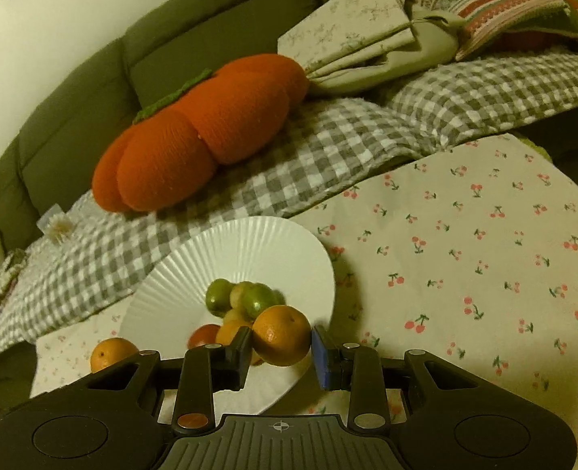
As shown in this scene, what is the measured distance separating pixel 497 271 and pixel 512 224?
0.052 metres

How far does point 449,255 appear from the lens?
0.215 metres

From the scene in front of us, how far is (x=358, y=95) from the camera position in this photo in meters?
0.457

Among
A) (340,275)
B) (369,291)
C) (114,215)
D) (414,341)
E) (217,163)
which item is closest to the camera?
(414,341)

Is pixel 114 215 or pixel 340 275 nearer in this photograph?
pixel 340 275

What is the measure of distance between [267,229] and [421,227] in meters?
0.139

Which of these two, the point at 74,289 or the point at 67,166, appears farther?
the point at 67,166

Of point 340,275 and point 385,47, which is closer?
point 340,275

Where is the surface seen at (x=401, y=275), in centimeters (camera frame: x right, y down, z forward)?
(8.8, 3.0, 22.3)

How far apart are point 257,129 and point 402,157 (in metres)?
0.157

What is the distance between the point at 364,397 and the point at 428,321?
0.144 m

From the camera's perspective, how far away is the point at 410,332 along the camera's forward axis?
7.32 inches

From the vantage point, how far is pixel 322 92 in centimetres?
45.1

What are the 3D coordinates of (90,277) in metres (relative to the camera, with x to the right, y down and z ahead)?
(-0.287, 0.055, 0.365)

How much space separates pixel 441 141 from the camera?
1.003 feet

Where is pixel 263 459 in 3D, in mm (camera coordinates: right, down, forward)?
(-4, 40, 43)

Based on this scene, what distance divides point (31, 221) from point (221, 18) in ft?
3.102

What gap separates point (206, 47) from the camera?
0.658 m

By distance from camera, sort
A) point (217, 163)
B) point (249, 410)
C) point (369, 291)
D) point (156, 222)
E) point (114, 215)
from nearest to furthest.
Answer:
point (249, 410) → point (369, 291) → point (217, 163) → point (156, 222) → point (114, 215)

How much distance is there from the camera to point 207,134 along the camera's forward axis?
1.004ft

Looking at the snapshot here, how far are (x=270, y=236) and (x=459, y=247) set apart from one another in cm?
16.4

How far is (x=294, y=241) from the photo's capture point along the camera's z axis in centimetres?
25.2

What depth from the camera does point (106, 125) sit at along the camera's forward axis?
2.370ft
